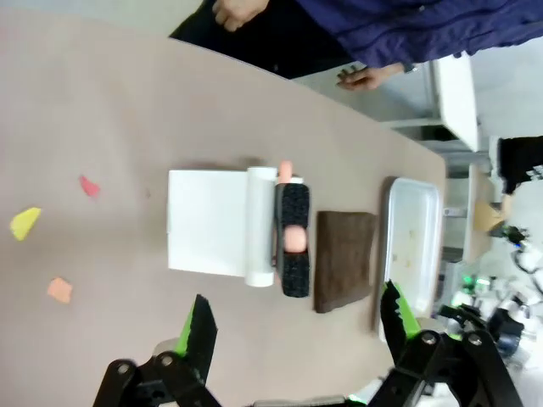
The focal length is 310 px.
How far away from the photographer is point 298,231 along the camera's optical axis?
21.0 cm

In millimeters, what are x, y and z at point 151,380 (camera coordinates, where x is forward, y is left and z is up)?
(89, 43, -55)

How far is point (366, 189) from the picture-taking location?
1.818 ft

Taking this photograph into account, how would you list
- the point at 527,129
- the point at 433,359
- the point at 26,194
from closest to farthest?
the point at 433,359
the point at 26,194
the point at 527,129

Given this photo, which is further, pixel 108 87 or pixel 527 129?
pixel 527 129

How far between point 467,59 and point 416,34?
134.9 centimetres

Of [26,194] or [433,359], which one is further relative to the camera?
[26,194]

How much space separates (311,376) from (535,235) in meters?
3.71

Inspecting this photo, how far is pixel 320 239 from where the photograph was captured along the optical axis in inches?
18.16

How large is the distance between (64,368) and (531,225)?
408.7 centimetres

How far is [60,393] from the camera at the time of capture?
8.75 inches

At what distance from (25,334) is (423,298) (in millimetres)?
913

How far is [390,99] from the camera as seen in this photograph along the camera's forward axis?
2181mm

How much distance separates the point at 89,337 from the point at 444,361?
0.983 ft

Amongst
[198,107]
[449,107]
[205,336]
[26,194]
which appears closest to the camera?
[205,336]

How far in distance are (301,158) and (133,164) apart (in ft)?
0.77

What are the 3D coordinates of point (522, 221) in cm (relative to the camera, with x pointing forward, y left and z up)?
(284.8, -292.6, -2.6)

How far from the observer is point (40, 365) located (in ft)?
0.69

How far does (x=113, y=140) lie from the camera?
0.26 metres

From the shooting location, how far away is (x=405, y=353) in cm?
8.9

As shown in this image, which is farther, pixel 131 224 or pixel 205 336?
pixel 131 224

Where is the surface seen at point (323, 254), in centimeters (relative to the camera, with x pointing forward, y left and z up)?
(46.3, -7.1, -5.4)

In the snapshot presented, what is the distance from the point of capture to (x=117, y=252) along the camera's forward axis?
267 millimetres
